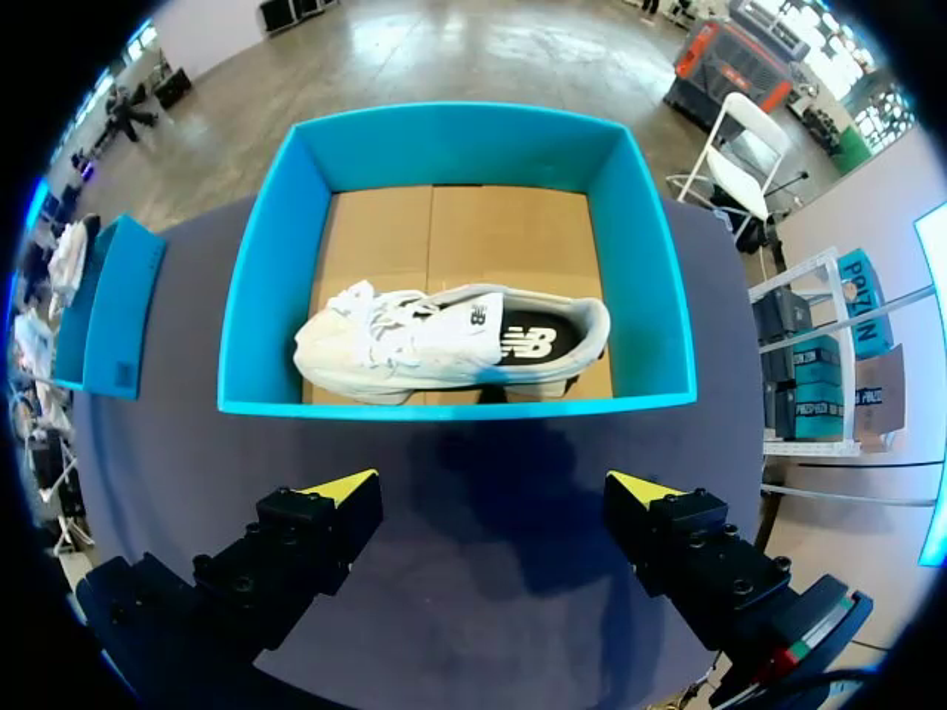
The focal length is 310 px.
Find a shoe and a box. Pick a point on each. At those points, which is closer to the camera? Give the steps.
Shoe: pixel (373, 348), depth ≈ 23.4 cm
Box: pixel (419, 144), depth ≈ 27.9 cm
Compare the depths: 23.4 < 27.9
Answer: shoe
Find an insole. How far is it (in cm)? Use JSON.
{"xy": [534, 339], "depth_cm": 28.8}
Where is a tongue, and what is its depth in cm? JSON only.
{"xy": [462, 329], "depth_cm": 21.7}
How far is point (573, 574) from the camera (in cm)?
30.7
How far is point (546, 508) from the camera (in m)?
0.317
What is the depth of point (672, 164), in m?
1.467
